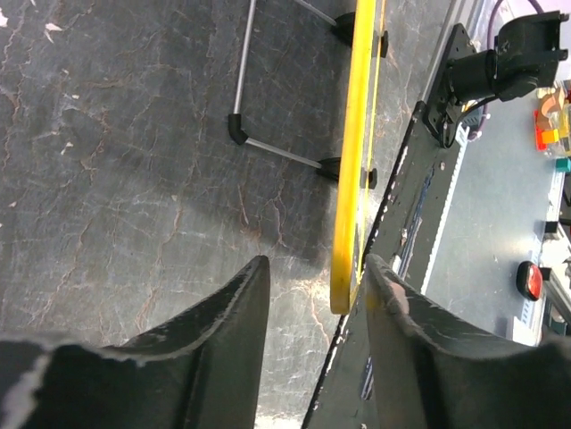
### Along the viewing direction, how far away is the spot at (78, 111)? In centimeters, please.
26.0 cm

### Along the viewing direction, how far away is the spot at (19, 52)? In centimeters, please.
24.2 cm

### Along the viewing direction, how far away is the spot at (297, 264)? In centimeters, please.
36.6 cm

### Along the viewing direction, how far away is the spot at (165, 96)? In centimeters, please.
29.4 cm

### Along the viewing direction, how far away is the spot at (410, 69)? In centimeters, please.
49.5 cm

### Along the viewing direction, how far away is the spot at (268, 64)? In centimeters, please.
35.3 cm

